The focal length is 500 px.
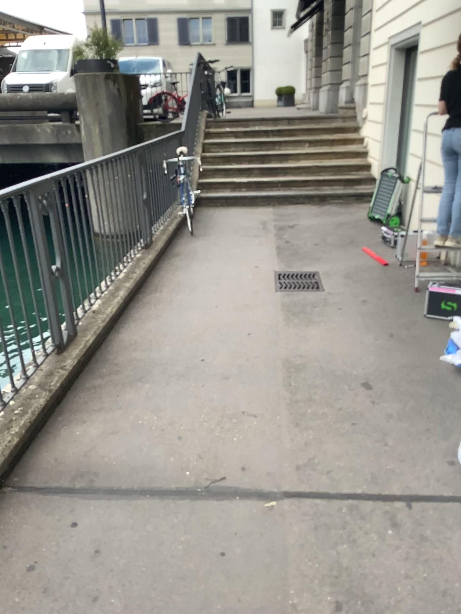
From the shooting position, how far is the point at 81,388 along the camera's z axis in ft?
9.57

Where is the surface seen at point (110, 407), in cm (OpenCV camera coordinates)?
(-64, 58, 272)

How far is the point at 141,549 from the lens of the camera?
1839 mm

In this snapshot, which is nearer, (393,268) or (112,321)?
(112,321)

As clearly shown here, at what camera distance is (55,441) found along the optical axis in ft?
7.99

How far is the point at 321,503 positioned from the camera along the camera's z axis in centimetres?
203

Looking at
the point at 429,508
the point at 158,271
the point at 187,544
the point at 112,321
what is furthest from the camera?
the point at 158,271

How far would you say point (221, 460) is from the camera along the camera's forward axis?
229 centimetres

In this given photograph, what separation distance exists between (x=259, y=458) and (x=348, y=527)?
1.71 feet

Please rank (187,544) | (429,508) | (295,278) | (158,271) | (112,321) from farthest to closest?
(158,271)
(295,278)
(112,321)
(429,508)
(187,544)

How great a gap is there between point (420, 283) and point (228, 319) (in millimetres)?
1704

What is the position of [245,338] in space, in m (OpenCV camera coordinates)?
(0.11, 0.26, 3.50)

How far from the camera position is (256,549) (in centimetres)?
183

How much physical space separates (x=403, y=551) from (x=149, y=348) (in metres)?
2.06

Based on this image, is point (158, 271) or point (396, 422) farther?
point (158, 271)

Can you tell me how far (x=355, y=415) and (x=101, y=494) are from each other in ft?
4.28

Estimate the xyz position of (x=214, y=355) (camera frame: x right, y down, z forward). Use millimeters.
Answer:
(-102, 356, 3275)

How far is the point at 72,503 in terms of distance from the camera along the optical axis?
206cm

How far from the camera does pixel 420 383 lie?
9.41ft

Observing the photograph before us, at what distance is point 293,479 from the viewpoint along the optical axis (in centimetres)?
216

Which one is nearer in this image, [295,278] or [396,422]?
[396,422]

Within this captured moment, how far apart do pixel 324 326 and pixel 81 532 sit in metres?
2.25

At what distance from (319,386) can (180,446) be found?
91cm
